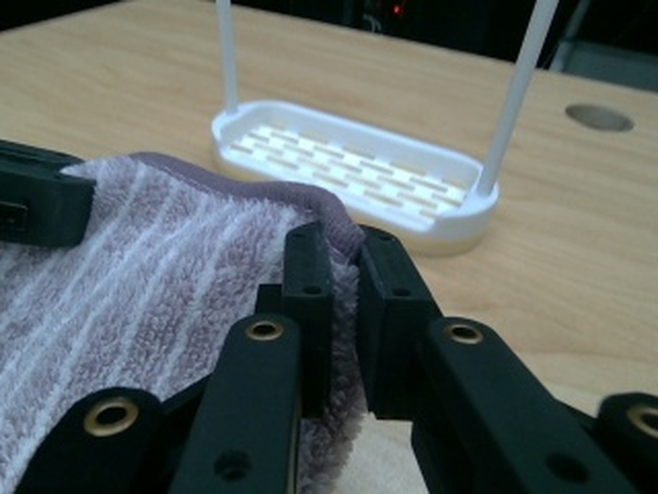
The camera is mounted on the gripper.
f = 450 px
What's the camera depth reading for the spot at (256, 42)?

~45.6 cm

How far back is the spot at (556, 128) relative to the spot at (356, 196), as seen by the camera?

~11.0 cm

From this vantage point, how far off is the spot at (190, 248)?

~12.3 cm

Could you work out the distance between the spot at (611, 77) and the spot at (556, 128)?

~134.3 cm

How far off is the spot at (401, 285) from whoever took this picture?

~8.1 cm

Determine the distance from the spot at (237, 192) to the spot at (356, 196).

~11.0 cm

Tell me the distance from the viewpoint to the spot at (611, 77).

~141.2 cm

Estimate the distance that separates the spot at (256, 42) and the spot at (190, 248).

~39.6 cm

